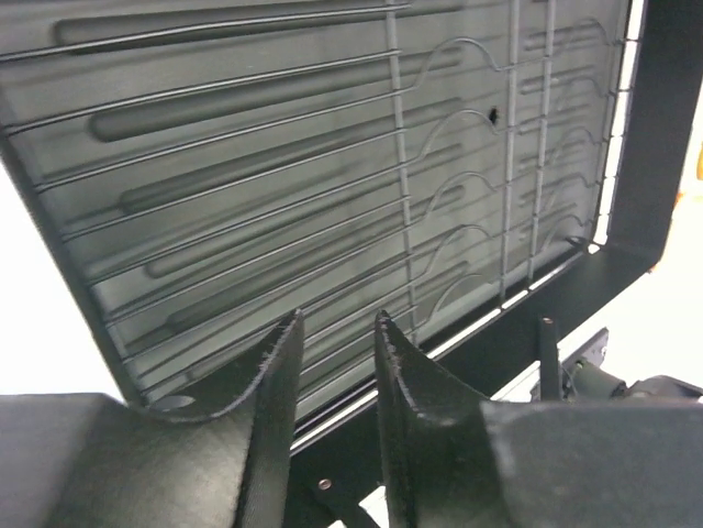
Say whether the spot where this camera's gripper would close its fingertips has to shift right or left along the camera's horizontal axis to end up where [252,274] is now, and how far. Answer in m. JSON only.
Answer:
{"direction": "left", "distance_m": 0.047}

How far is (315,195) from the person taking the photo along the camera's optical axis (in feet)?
0.756

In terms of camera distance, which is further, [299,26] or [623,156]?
[623,156]

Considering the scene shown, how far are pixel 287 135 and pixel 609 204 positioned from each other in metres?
0.323

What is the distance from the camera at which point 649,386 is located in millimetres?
521

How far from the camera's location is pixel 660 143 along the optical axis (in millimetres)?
345

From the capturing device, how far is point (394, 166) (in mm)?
259

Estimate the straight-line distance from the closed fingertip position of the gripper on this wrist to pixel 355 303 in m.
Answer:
0.126

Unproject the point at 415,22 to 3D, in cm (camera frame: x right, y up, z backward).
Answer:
(3.1, 13.5, -23.4)

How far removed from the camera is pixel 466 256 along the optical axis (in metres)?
0.331

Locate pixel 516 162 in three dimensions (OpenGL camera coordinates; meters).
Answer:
(0.125, 0.083, -0.336)

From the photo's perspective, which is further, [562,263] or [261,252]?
[562,263]

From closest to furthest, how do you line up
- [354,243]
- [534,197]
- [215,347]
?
[215,347] < [354,243] < [534,197]

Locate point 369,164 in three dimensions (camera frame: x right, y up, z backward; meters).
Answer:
(0.006, 0.059, -0.248)

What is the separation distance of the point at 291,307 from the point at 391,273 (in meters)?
0.076

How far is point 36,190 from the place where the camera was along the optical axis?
0.506 ft

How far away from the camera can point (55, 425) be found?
0.039 meters

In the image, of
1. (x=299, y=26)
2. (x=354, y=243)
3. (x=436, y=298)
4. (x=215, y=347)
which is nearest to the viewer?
(x=299, y=26)

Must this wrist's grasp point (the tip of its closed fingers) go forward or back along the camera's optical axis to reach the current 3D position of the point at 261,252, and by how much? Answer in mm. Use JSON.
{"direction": "forward", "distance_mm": 74}

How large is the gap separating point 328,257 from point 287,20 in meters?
0.122

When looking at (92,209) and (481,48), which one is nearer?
(92,209)

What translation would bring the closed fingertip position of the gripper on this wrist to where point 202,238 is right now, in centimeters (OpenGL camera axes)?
(-6.4, 3.8, -4.9)

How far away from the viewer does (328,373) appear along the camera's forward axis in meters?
0.275

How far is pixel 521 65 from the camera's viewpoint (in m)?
0.297

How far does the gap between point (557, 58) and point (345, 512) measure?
336 mm

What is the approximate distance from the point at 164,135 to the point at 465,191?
8.11 inches

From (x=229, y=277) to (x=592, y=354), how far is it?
0.608m
